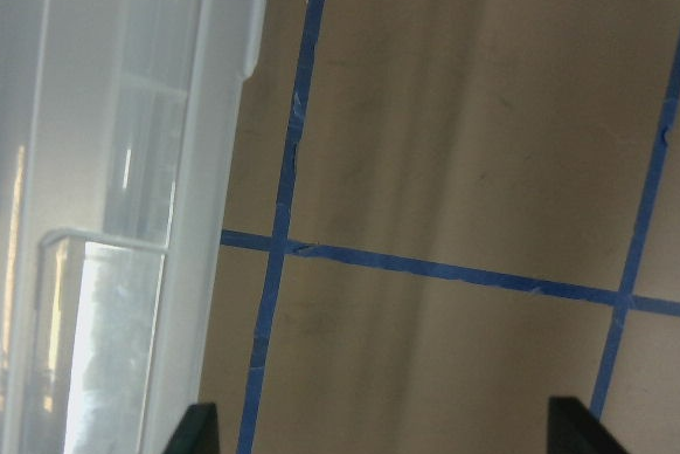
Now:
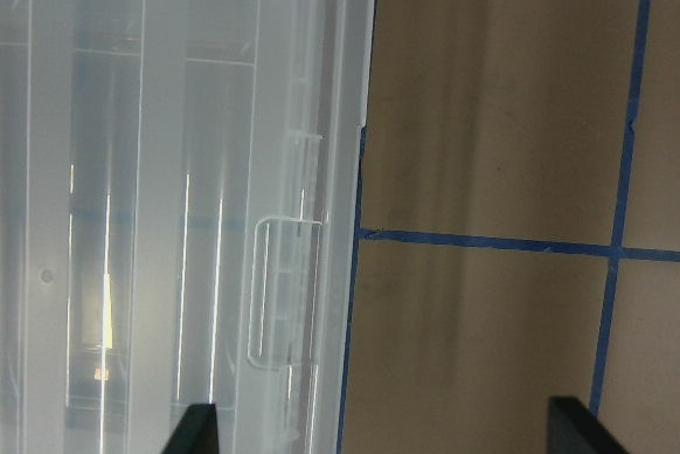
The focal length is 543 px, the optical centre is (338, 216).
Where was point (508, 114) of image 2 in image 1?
[504, 102]
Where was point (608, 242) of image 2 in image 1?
[615, 287]
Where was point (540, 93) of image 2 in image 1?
[549, 78]
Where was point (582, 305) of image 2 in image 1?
[573, 367]
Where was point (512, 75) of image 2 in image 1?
[514, 49]
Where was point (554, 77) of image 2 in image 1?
[570, 59]
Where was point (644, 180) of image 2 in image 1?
[671, 210]
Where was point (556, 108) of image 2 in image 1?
[569, 101]
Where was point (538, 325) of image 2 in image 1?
[512, 388]
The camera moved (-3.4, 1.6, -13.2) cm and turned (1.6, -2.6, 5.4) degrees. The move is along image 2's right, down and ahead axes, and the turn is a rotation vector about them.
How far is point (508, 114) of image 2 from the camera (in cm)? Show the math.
In image 1: (504, 102)
Lens distortion: small
With the camera's turn undone = (504, 102) rotated by (-1.6, 2.6, -5.4) degrees = (519, 100)
Disparity in y = 100 - 114 = -14 px
Pixels from centre = 100 - 216 = -116 px
Depth = (focal length * move down - pixels from centre * move ahead) / disparity = (543 * 1.6 - (-116) * (-13.2)) / (-14) = (868.8 - 1531.2) / (-14) = -662.4 / (-14) = 47.3 cm
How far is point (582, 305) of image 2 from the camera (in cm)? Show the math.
In image 1: (573, 367)
Lens distortion: small
With the camera's turn undone = (573, 367) rotated by (-1.6, 2.6, -5.4) degrees = (619, 362)
Disparity in y = 362 - 305 = 57 px
Pixels from centre = 362 - 216 = 146 px
Depth = (focal length * move down - pixels from centre * move ahead) / disparity = (543 * 1.6 - 146 * (-13.2)) / 57 = (868.8 - (-1927.2)) / 57 = 2796 / 57 = 49.1 cm
